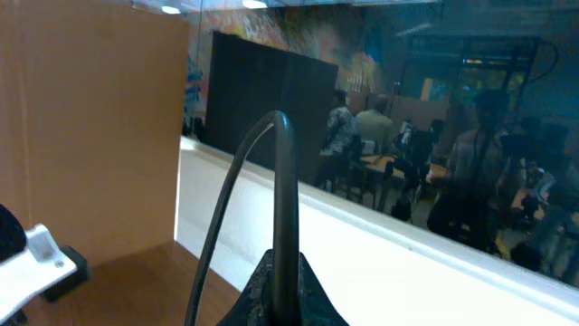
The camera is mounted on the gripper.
> Is the surface at (229, 251) at less than 50 in from the camera? Yes or no?
yes
> What's the distance to the surface at (171, 277) from the camera position? No need to be exact.
36 in
> Estimate the true distance between the surface at (210, 211) and the surface at (434, 251). No need to be exact.
27 in
